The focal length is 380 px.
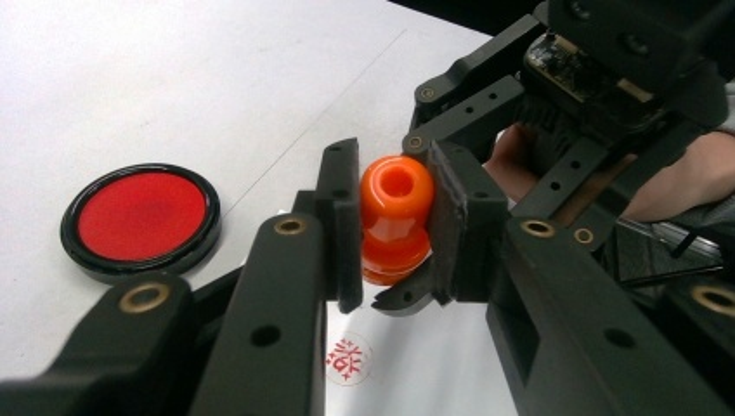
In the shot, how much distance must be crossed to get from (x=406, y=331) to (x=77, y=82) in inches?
10.61

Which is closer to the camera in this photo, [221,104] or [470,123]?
[470,123]

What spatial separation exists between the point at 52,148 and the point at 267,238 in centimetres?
21.9

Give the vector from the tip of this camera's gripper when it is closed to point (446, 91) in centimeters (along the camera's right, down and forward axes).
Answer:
(2.5, -4.0, 3.5)

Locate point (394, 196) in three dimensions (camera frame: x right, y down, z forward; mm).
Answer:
(7, -3, 96)

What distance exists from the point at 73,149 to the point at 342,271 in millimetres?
217

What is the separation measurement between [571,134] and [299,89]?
0.709 ft

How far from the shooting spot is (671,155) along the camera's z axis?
0.385 feet

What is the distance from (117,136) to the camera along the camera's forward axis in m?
0.228

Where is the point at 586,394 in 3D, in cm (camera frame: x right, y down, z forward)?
(2.7, 2.3, 4.6)

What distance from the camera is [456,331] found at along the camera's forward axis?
0.184 m

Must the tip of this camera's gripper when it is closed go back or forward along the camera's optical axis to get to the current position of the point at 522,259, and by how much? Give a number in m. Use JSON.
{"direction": "back", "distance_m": 0.042}

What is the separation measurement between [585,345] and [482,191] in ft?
0.127

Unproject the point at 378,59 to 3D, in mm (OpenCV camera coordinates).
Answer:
(10, -137, 347)

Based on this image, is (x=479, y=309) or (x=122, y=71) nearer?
(x=479, y=309)

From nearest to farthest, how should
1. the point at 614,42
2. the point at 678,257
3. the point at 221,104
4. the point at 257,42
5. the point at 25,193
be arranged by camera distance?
1. the point at 614,42
2. the point at 25,193
3. the point at 221,104
4. the point at 257,42
5. the point at 678,257

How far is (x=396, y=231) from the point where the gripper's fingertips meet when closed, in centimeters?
1.5

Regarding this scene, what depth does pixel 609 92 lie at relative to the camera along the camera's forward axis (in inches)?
4.65

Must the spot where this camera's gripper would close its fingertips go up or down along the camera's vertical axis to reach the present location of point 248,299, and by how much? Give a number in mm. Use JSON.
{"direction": "down", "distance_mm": 18}

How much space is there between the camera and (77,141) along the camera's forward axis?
219 mm

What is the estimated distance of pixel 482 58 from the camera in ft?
0.457

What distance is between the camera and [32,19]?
28.9 centimetres

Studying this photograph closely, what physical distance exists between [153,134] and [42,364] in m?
0.140

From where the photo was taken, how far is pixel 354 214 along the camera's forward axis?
0.078 metres

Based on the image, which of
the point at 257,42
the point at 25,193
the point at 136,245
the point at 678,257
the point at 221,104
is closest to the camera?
the point at 136,245

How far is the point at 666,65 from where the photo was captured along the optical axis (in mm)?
95

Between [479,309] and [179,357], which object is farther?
[479,309]
